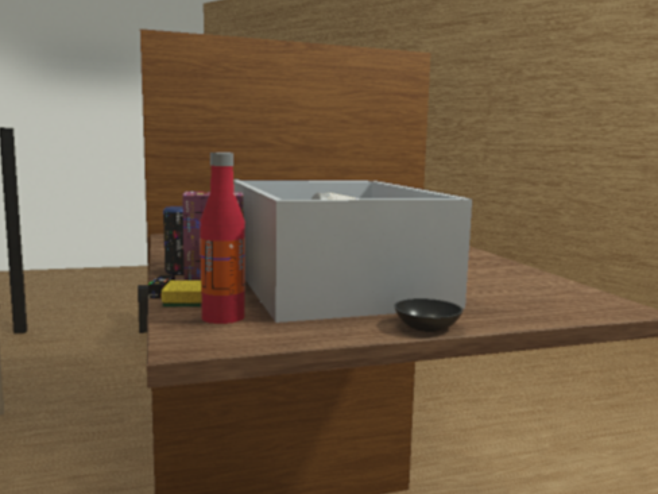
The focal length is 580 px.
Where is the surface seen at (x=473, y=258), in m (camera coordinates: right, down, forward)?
(0.329, 0.026, 1.300)

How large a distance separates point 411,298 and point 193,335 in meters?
0.31

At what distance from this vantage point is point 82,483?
1.92m

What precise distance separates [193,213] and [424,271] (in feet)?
1.25

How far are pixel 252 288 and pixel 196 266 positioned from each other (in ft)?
0.33

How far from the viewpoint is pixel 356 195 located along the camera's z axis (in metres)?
1.23

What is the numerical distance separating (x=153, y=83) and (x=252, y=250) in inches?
28.51

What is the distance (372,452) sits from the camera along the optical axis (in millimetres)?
1842

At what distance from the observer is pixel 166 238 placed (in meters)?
1.07

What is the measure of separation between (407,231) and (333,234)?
0.374ft

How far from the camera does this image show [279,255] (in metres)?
0.79

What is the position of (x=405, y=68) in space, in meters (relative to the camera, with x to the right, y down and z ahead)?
(0.219, -0.513, 1.649)

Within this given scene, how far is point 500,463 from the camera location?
2.07m

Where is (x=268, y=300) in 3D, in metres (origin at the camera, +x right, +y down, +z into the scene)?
(-0.087, 0.078, 0.851)

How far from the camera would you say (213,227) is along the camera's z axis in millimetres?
775

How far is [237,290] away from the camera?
2.629 ft

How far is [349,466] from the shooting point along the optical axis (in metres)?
1.83
